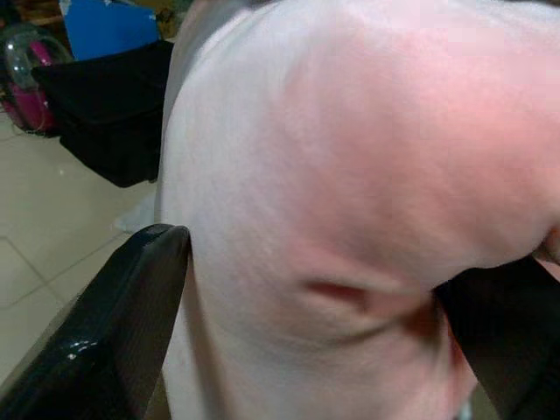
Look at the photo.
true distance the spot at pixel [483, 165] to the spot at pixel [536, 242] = 19 millimetres.
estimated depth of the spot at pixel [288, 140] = 66 millimetres.
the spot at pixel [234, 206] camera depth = 77 millimetres.
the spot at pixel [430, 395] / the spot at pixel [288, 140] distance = 79 millimetres.
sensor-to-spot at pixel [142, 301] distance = 68 millimetres.
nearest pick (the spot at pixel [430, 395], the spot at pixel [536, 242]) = The spot at pixel [536, 242].
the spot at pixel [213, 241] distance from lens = 86 millimetres.
